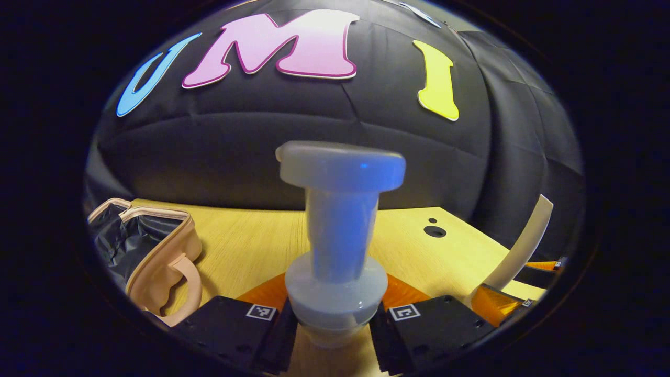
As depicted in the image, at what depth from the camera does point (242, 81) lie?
204 millimetres

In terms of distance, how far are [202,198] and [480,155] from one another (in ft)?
2.766

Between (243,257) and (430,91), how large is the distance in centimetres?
54.0

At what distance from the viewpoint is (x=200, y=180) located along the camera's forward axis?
292 millimetres

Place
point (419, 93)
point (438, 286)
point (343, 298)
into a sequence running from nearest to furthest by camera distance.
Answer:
1. point (343, 298)
2. point (438, 286)
3. point (419, 93)

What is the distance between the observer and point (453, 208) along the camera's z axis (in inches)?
19.12

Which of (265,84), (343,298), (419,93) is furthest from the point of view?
(419,93)

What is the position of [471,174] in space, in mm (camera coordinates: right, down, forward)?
(445, -68, 434)

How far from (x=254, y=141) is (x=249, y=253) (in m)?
0.225

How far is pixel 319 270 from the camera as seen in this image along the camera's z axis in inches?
2.71

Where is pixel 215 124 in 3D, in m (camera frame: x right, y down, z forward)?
(-0.234, -0.145, 0.233)

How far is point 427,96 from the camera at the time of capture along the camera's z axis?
11.63 inches

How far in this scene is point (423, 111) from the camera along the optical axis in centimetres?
31.2

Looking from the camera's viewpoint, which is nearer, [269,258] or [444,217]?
[269,258]

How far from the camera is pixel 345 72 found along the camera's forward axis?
240 millimetres

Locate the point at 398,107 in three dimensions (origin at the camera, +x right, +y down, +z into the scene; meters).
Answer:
(0.125, -0.202, 0.297)

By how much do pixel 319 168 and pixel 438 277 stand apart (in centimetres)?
26.4

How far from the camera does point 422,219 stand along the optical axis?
1.309 ft

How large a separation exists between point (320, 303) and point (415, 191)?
1.382 ft

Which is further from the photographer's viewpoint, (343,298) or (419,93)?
(419,93)

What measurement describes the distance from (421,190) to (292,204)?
0.333m

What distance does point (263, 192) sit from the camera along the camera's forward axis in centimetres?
34.3

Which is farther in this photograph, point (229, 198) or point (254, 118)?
point (229, 198)
